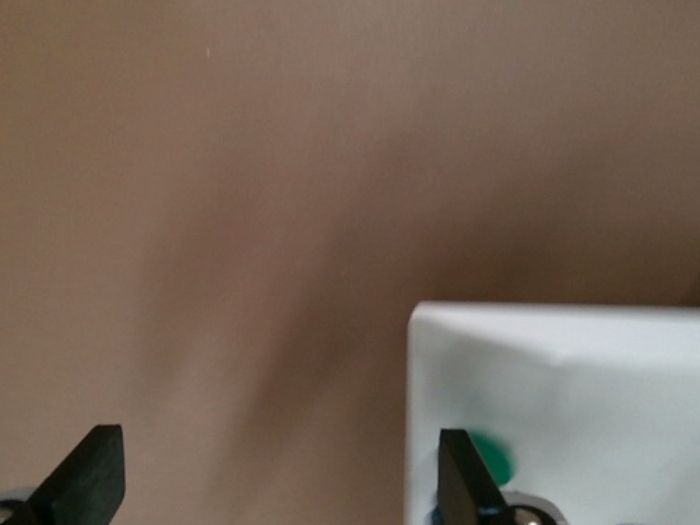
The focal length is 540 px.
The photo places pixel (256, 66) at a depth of 33.5cm.
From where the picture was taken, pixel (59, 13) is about 34.1cm away.
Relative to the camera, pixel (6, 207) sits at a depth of 38.9cm.
